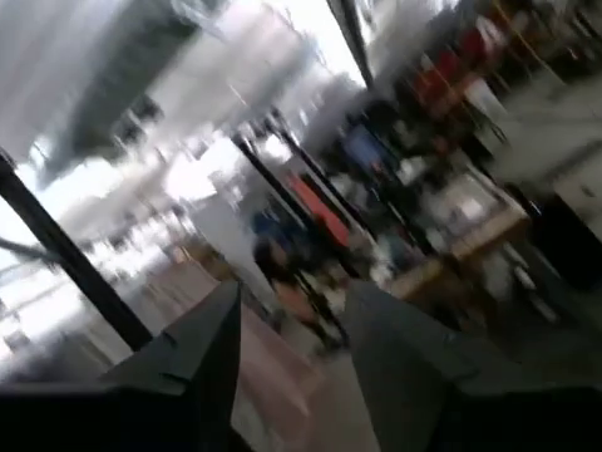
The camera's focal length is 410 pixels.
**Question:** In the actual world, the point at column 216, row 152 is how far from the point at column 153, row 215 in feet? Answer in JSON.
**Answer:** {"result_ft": 2.5}

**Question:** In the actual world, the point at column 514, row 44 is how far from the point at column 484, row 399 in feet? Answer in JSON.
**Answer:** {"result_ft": 14.7}

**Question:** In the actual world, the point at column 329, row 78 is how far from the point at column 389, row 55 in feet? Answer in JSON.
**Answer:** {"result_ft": 2.0}

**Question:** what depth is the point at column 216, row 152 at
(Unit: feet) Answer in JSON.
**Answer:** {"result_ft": 11.4}

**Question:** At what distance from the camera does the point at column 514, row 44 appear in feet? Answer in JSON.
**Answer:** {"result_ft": 12.4}

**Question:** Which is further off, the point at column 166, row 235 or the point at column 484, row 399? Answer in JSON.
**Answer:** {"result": "point at column 166, row 235"}

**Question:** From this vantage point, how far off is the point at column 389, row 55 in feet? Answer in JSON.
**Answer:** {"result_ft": 12.4}

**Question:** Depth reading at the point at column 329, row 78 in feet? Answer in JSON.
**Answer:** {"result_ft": 11.9}

